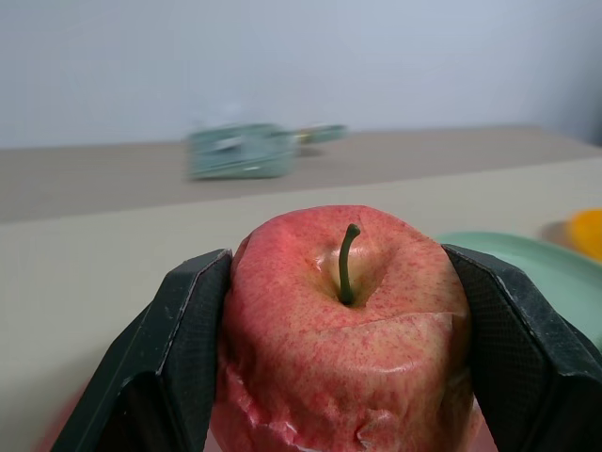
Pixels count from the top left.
<question>How far does the camera sit from the apple at x=349, y=320? Measure in centimetres. Just the number.</question>
<answer>7.3</answer>
<question>From where this photo was taken, how far away is point x=370, y=358? Measure in centimetres. Just the number.</question>
<answer>6.6</answer>
<question>Has point x=343, y=295 got more than 18 cm of space between it and the camera? (yes/no)</question>
<answer>no</answer>
<question>how far away is point x=273, y=324 from the camera in this shot
Measure in centimetres. Just the number.</question>
<answer>7.2</answer>
<question>Determine whether point x=347, y=330 is positioned at a distance of less than 20 cm from the camera. (yes/no)</question>
<answer>yes</answer>
<question>depth of point x=454, y=291
Measure in centimetres. Just the number.</question>
<answer>8.2</answer>
